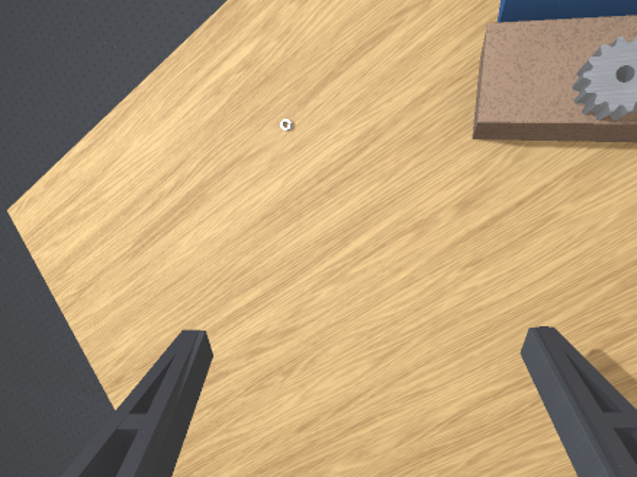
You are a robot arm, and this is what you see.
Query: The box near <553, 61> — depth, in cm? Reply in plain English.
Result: 24.9 centimeters from the camera.
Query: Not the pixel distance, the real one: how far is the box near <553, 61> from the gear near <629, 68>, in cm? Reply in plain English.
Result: Best guess: 4.3 centimeters.
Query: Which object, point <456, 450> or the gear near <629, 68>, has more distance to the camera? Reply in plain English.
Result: It would be point <456, 450>.
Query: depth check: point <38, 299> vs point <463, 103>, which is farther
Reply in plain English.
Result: Point <38, 299> is farther.
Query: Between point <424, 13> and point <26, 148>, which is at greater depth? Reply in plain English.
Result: Farther: point <26, 148>
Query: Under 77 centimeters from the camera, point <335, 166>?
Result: yes
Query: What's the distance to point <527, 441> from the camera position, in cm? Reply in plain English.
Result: It's about 31.6 centimeters away.
